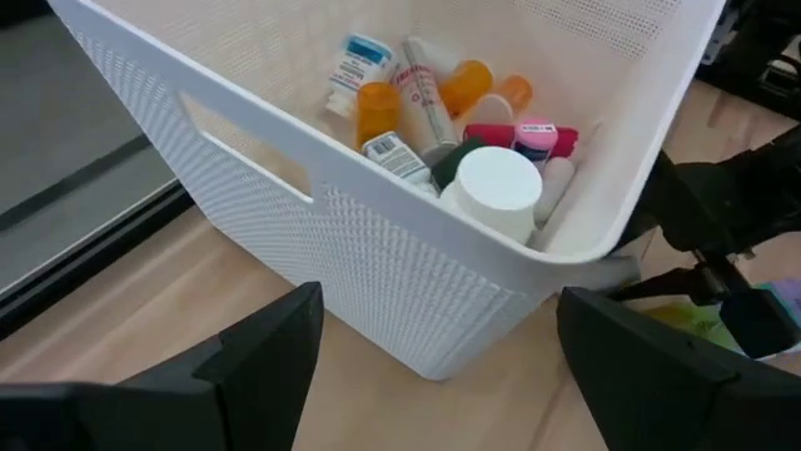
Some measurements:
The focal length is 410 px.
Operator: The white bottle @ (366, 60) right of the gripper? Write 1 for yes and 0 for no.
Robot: 0
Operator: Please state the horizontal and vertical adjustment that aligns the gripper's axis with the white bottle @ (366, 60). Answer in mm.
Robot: left 49 and up 76
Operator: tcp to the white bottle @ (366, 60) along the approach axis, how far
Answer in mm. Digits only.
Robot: 340
